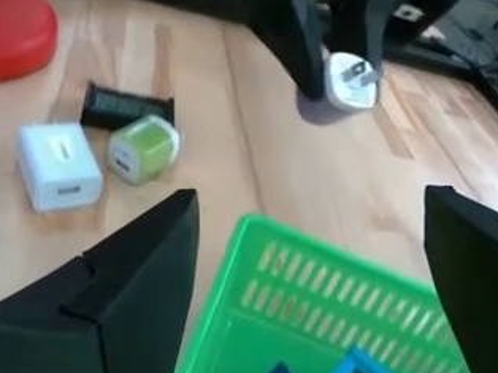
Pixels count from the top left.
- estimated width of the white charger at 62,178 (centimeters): 4.0
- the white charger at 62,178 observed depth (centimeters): 27.6
